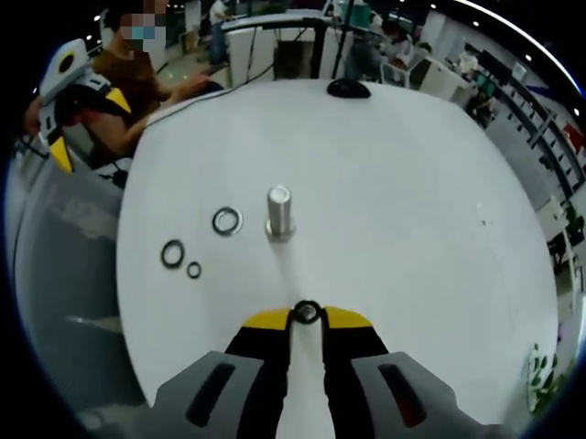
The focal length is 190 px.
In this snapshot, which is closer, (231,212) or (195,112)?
(231,212)

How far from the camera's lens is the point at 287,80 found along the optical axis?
0.385m

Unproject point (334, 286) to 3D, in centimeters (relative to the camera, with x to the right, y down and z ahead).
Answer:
(3.5, 6.3, 18.6)

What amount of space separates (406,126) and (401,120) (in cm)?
2.4

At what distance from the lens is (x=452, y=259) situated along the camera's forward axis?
20.9 centimetres

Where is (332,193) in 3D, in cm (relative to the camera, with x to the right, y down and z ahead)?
(4.1, -3.7, 23.7)

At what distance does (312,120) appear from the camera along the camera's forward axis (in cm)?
30.6

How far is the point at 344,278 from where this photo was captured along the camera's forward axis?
0.625ft

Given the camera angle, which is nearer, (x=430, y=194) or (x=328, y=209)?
(x=328, y=209)

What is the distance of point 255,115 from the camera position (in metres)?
0.304

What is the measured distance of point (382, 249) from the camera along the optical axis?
20.8 centimetres

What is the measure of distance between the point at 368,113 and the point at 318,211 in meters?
0.273

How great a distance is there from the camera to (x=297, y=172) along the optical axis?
24.8 cm

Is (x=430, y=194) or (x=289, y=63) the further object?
(x=289, y=63)

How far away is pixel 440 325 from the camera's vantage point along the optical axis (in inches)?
6.60

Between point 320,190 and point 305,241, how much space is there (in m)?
0.071

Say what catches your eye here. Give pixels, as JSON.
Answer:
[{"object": "small washer", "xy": [307, 312]}]

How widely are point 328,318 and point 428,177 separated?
0.303 metres
